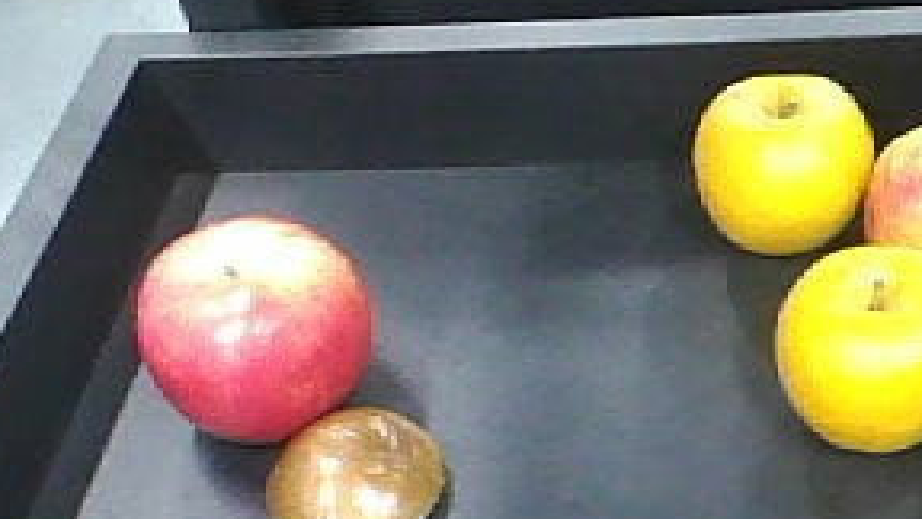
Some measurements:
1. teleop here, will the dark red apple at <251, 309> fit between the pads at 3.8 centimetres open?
no
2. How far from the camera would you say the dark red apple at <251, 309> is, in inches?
approximately 24.4 inches
